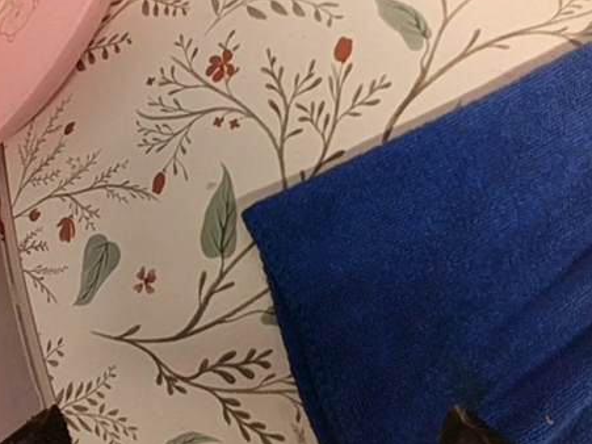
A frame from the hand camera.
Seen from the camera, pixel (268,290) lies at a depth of 6 in.
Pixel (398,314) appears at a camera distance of 5 in.
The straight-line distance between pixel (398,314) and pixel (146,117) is 5 in.
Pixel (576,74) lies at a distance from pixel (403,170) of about 3 in.
